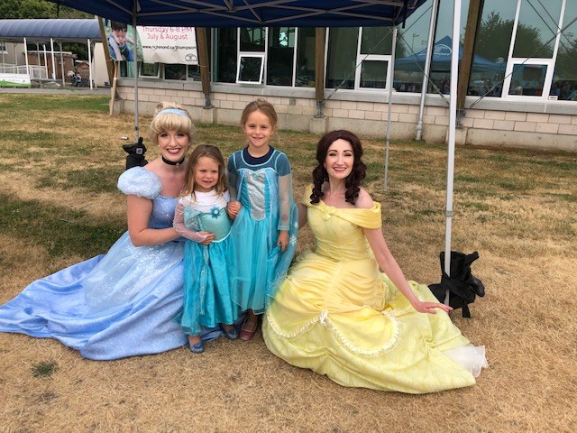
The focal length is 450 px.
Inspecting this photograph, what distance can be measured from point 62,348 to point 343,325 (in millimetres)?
1665

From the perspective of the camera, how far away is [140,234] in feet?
8.53

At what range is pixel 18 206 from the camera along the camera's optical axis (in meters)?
5.30

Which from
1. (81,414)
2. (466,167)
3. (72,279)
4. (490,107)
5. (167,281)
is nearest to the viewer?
(81,414)

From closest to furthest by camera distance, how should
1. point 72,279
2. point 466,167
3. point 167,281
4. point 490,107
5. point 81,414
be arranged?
point 81,414 < point 167,281 < point 72,279 < point 466,167 < point 490,107

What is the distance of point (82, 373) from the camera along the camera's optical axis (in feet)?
8.09

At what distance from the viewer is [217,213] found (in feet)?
8.48

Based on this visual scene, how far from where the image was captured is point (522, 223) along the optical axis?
5422 millimetres

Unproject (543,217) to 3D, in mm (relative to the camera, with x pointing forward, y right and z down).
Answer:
(5645, 3191, 17)

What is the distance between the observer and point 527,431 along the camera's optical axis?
2.19m

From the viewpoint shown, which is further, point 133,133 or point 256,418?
point 133,133

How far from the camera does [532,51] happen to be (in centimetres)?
1050

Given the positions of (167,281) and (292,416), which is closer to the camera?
(292,416)

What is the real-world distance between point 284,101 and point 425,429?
11192 mm

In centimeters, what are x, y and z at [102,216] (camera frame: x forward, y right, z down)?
(512, -211, -1)

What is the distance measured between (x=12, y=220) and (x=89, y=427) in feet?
11.5

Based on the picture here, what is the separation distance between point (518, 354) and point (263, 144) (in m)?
2.04

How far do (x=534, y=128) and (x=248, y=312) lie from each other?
1030cm

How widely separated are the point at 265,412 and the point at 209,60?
12.2 meters

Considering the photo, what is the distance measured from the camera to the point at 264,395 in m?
2.37

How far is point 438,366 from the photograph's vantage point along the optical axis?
2.46 metres

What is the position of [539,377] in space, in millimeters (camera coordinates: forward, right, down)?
(2594, 1446, 926)

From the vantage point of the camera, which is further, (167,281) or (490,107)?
(490,107)
